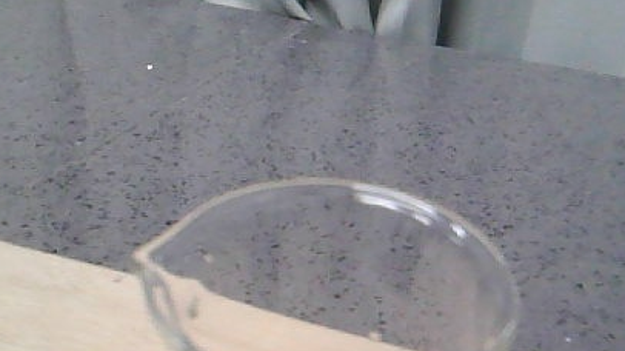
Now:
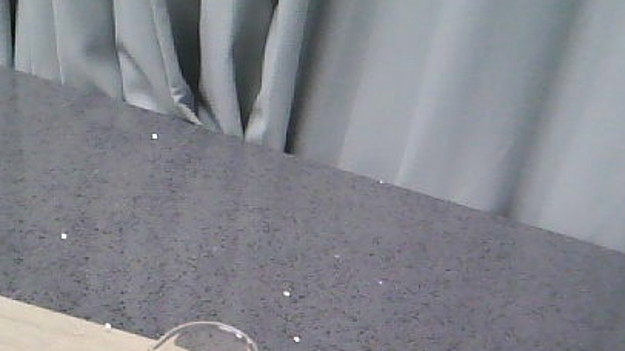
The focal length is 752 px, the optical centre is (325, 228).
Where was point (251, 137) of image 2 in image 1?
[386, 27]
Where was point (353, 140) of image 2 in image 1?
[546, 17]
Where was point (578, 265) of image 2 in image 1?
out of view
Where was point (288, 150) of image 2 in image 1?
[442, 46]
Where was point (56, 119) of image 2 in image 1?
[101, 18]
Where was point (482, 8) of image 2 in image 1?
out of view
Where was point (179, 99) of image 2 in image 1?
out of view
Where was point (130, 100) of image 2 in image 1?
out of view
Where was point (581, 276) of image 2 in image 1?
out of view
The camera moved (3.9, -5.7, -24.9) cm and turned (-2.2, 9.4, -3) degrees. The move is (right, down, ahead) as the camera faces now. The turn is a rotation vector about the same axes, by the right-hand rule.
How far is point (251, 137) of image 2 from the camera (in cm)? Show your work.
In image 1: (386, 27)
Lens distortion: small
Without the rotation = (386, 27) rotated by (2.2, -9.4, 3) degrees = (274, -4)
Parallax in y = -4 − 137 = -141 px
Pixels from centre = -4 − 228 = -232 px
Depth = (focal length × move down − pixels from centre × move ahead) ÷ parallax = (752 × (-5.7) − (-232) × (-24.9)) ÷ (-141) = (-4286.4 − 5776.8) ÷ (-141) = -10063.2 ÷ (-141) = 71.4 cm
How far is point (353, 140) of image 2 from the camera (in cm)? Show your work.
In image 1: (546, 17)
Lens distortion: small
Without the rotation = (546, 17) rotated by (2.2, -9.4, 3) degrees = (430, 2)
Parallax in y = 2 − 140 = -138 px
Pixels from centre = 2 − 228 = -226 px
Depth = (focal length × move down − pixels from centre × move ahead) ÷ parallax = (752 × (-5.7) − (-226) × (-24.9)) ÷ (-138) = (-4286.4 − 5627.4) ÷ (-138) = -9913.8 ÷ (-138) = 71.8 cm
